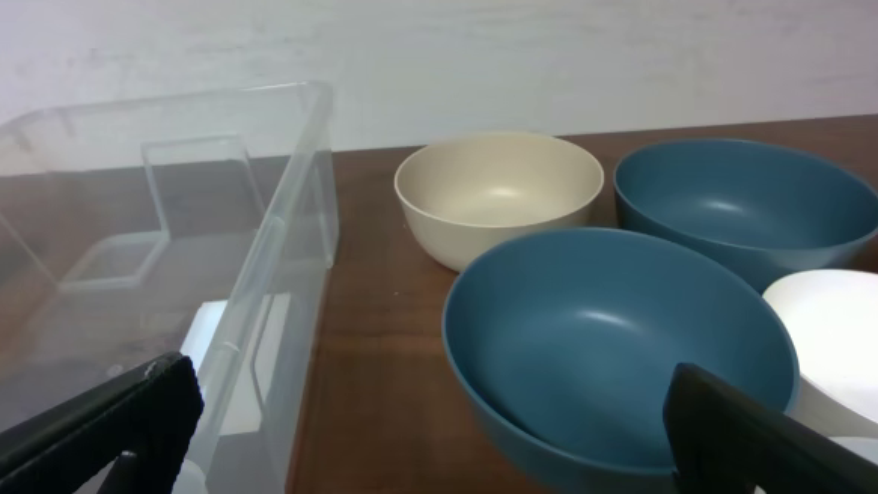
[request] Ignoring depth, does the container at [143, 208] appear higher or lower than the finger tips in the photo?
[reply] higher
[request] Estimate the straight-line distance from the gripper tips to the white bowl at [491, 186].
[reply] 39.2 centimetres
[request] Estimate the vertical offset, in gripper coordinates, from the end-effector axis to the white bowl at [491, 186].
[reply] down: 9.5 centimetres
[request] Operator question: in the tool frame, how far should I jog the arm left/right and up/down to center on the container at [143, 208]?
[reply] left: 26.1 centimetres, down: 10.4 centimetres
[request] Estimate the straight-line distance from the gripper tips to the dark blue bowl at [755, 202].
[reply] 42.1 centimetres
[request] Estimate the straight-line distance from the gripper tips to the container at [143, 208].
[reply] 43.9 centimetres
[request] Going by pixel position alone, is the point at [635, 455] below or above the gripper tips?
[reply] below
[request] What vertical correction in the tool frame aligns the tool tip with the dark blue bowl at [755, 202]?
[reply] down: 8.4 centimetres
